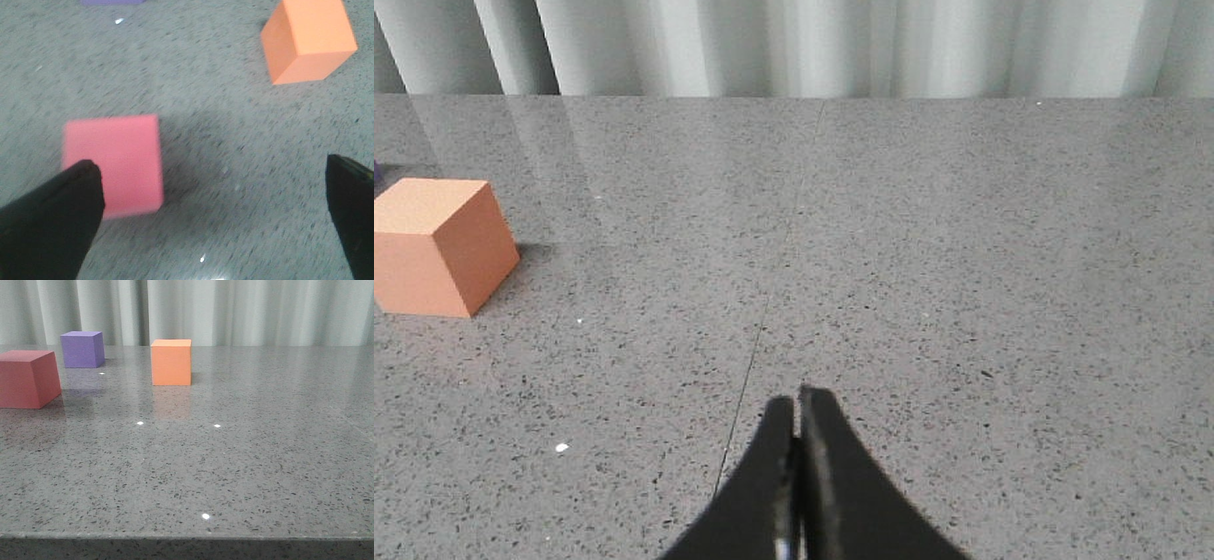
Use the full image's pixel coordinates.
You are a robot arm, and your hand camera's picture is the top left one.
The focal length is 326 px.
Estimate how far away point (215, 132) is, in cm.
30.0
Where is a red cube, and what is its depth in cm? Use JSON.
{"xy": [114, 164], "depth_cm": 21.3}
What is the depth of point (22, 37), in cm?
29.5
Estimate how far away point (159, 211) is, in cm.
26.6
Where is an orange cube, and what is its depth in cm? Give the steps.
Location: (308, 38)
Edge pixels: (263, 47), (351, 27)
Span in pixels = √((351 - 263)² + (47 - 27)²) = 90 px
Actual span ≈ 8.4 cm
Distance from the camera = focal length · actual span / span in pixels = 326 · 8.4 / 90 = 30.4 cm
